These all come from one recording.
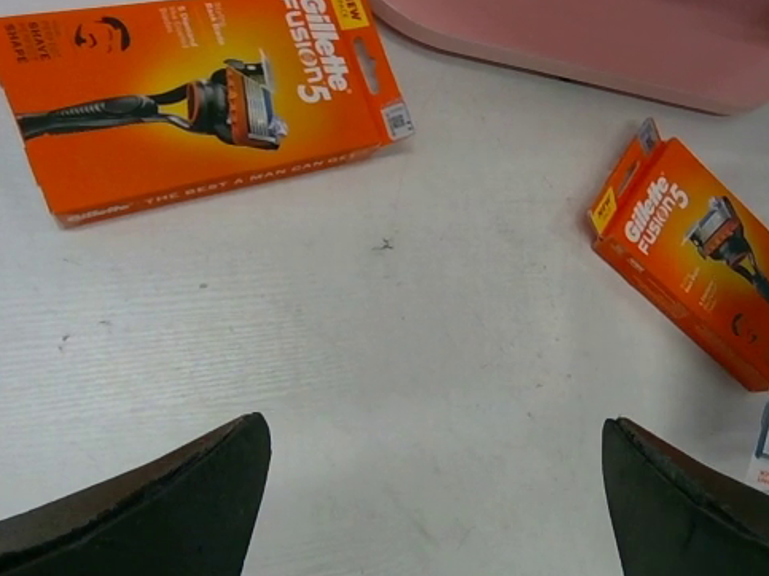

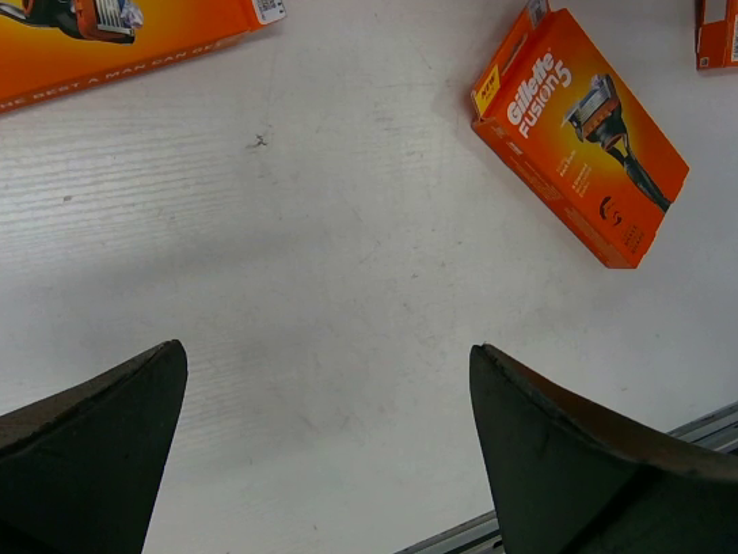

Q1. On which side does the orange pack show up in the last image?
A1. right

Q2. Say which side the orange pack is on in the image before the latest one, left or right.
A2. left

